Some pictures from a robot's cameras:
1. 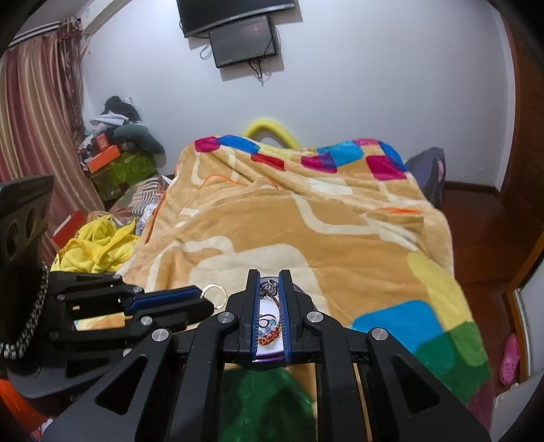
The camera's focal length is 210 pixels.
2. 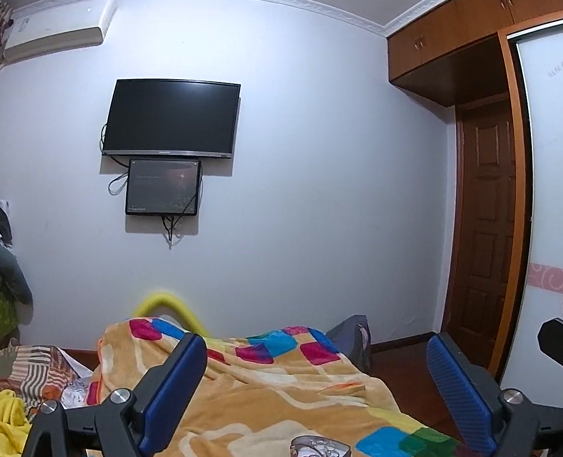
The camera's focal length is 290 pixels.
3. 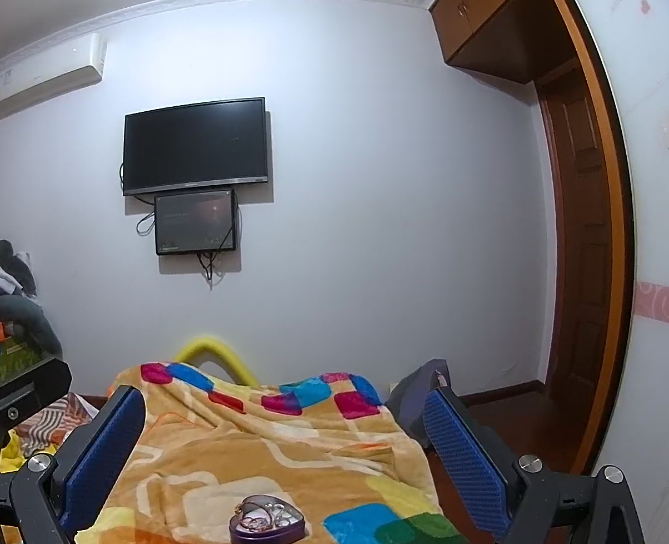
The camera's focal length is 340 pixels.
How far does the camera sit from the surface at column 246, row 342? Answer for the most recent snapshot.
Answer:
163.8 centimetres.
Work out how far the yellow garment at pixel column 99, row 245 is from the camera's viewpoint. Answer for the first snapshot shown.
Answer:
52.1 centimetres.
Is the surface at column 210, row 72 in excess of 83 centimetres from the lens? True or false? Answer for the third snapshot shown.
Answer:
True.
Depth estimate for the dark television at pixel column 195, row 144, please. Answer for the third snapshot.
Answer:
146.5 centimetres.
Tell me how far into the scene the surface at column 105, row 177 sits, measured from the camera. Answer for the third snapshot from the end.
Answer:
128.1 centimetres.
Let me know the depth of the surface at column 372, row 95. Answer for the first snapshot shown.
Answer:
98.7 centimetres.
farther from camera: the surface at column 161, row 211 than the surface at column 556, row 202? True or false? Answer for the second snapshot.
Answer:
True.
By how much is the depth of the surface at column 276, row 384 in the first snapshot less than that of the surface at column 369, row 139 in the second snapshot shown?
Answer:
169.1 centimetres.
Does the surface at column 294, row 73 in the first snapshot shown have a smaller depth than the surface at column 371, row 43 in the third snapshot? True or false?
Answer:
True.
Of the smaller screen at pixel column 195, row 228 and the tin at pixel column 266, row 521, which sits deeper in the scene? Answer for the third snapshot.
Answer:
The smaller screen.
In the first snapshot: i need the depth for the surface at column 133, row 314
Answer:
10.7 centimetres.
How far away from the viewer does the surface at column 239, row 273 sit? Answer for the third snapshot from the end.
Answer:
28.0 centimetres.
